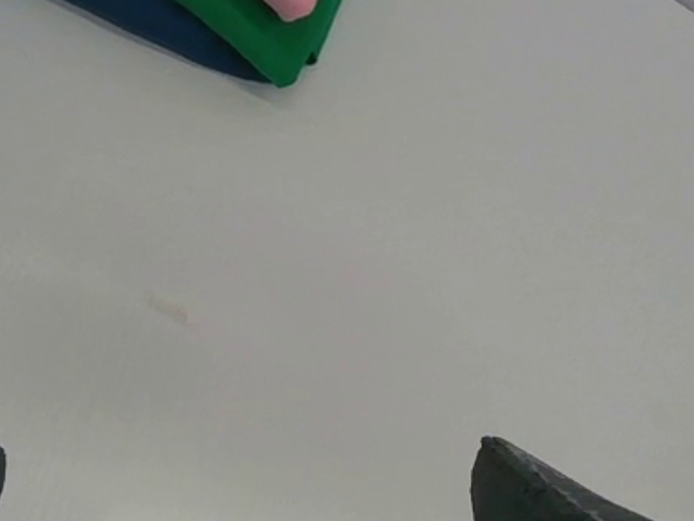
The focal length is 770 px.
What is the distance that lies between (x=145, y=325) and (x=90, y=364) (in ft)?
0.107

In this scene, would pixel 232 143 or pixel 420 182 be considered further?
pixel 420 182

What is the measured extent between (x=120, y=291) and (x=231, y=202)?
0.078m

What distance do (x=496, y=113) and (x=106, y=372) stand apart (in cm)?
30.4

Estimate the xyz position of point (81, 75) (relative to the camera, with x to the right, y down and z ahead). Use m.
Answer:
(-0.136, -0.094, 0.388)

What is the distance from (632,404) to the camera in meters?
0.483

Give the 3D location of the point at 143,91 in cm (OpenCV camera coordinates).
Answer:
(-10.7, -8.8, 40.1)

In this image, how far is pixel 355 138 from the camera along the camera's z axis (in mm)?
454

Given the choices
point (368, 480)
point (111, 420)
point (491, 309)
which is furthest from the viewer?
point (491, 309)

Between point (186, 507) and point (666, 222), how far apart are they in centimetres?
38.8

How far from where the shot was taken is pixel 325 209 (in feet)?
1.403

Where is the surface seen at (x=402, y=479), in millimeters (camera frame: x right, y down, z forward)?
(28, 113, 394)

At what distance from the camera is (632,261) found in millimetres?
524

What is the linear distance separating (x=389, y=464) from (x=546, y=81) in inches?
11.58

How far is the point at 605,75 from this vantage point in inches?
22.60

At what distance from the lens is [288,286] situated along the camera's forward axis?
0.401 metres

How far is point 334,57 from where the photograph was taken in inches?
18.36

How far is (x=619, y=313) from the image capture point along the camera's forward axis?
0.504m

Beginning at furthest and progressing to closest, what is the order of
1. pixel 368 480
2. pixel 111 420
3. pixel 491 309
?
1. pixel 491 309
2. pixel 368 480
3. pixel 111 420

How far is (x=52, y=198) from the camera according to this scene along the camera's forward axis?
0.359 m

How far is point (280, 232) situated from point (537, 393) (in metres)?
0.178

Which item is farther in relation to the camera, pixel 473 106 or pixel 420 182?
pixel 473 106
